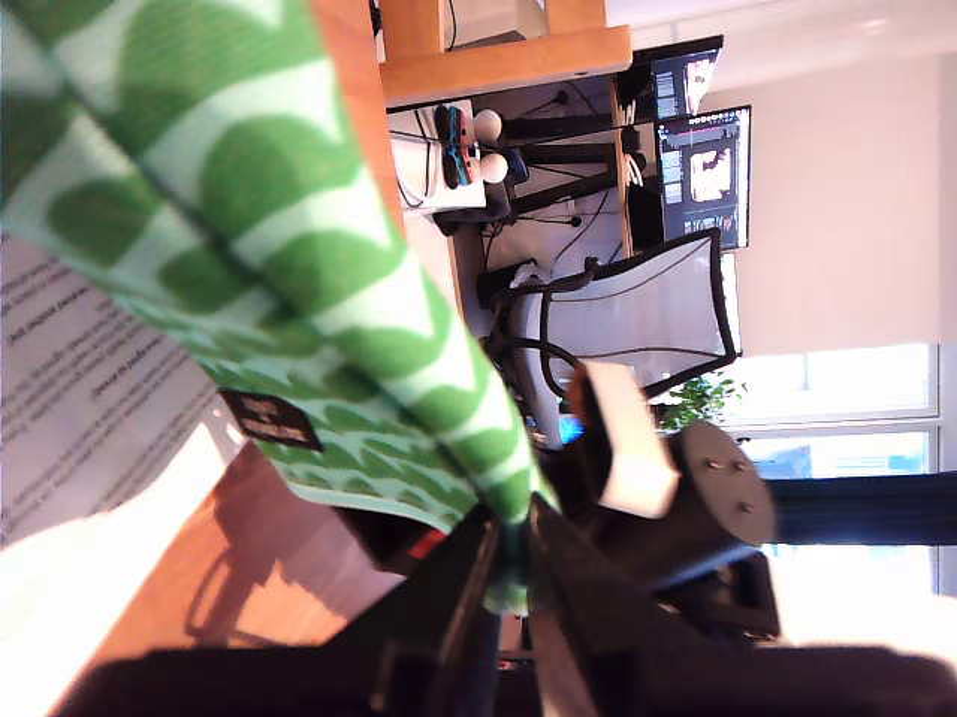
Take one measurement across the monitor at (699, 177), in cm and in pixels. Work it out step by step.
Physical size ≈ 37.8 cm
Edge pixels: (658, 177), (748, 177)
Size in pixels = 748 − 658 = 90 px
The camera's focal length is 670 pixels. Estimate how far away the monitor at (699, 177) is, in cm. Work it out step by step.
Distance = focal length × physical size ÷ size in pixels = 670 × 37.8 ÷ 90 = 281.4 cm
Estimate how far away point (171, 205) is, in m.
0.091
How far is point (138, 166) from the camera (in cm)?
8.7
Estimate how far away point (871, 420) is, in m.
3.821
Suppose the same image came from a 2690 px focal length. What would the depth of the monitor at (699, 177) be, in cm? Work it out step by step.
Distance = focal length × physical size ÷ size in pixels = 2690 × 37.8 ÷ 90 = 1129.8 cm
